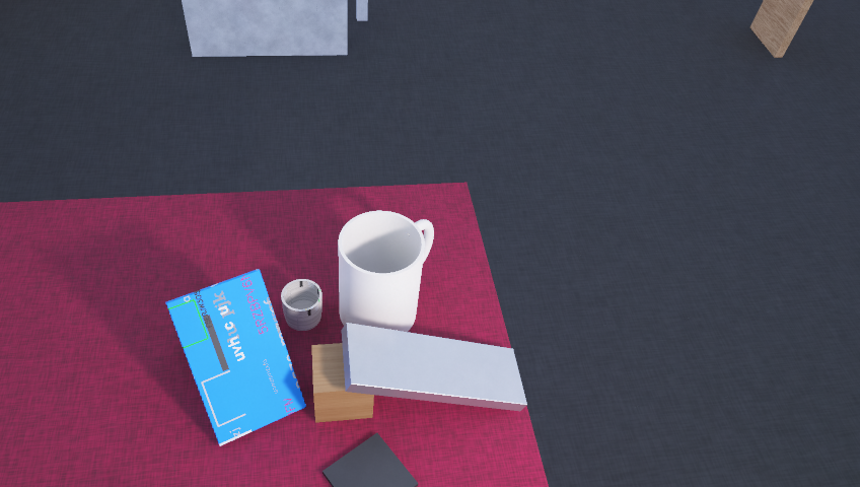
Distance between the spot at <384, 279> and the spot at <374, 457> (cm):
15
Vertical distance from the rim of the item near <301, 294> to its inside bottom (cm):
3
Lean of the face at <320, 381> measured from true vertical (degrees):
90
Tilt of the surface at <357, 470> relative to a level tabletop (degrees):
0
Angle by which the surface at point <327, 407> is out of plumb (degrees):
0
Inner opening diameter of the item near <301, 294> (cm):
3
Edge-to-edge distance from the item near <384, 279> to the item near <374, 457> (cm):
10
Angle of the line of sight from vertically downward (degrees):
41
